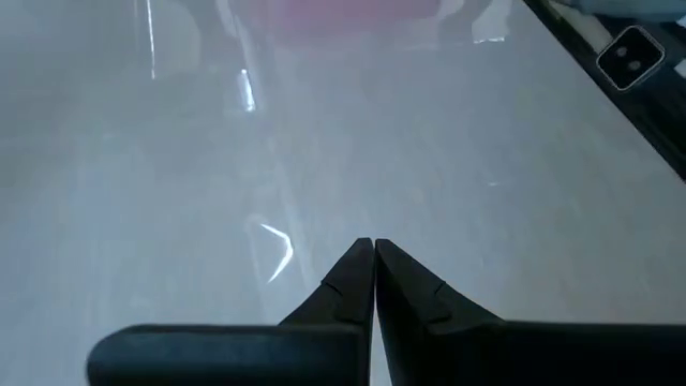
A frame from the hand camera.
[INFO] range delta pixel <496, 60> minus pixel <533, 208>: 0.083 m.
[INFO] closer: pixel <323, 38> or pixel <468, 370>: Pixel <468, 370>.
[INFO] distance from pixel <400, 359> to pixel <533, 208>: 0.212 m.
[INFO] lens-to-pixel <341, 43> distance: 0.310 m.
[INFO] pixel <400, 359> vs pixel <595, 122> nearer camera: Pixel <400, 359>.
